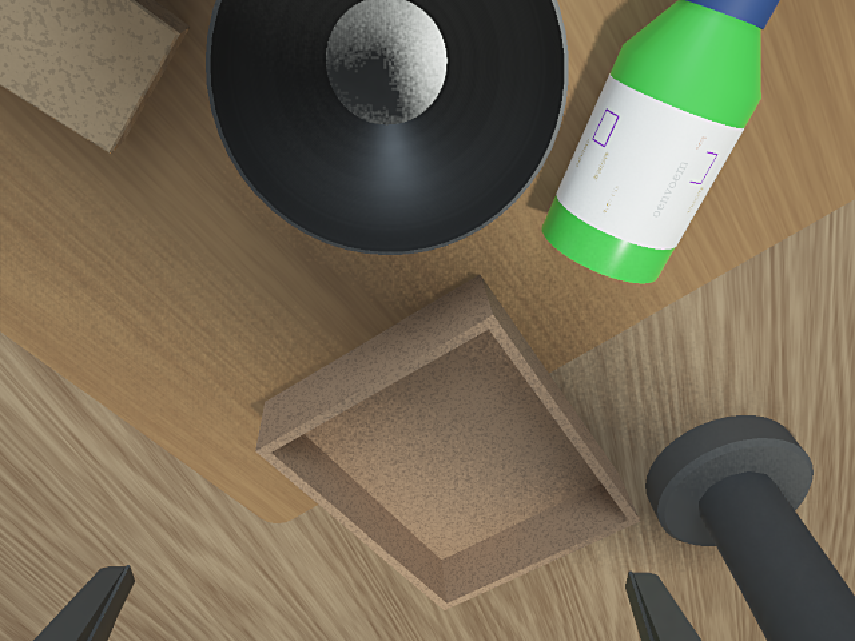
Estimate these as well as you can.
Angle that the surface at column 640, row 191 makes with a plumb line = 69°
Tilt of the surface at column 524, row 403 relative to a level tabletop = 0°
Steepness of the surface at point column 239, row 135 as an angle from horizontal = 68°
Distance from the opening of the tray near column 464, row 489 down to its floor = 2.9 cm
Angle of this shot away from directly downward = 34°
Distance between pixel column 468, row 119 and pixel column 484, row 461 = 19.0 cm
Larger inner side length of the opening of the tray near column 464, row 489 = 15.4 cm
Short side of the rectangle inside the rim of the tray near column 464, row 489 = 11.6 cm
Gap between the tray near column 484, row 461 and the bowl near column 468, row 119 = 4.6 cm
